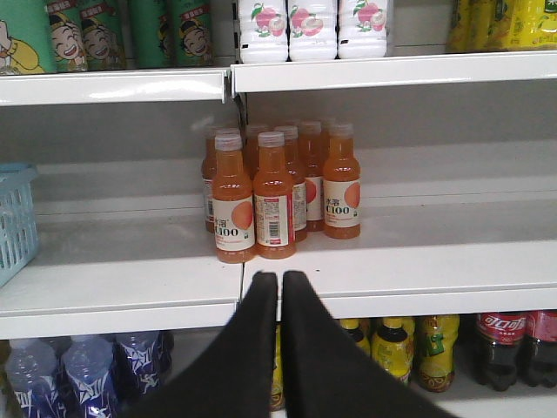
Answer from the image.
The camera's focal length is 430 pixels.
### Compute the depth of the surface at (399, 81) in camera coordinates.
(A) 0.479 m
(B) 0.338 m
(A)

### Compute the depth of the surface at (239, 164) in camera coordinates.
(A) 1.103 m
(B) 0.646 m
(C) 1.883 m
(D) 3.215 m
(B)

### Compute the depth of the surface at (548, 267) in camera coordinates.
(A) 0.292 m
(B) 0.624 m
(B)

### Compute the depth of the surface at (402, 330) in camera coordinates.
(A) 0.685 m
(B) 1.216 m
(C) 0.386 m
(A)

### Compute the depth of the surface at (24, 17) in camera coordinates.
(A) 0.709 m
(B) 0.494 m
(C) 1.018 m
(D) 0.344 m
(B)

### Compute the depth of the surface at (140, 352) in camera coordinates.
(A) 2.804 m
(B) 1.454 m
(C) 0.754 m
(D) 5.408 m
(C)

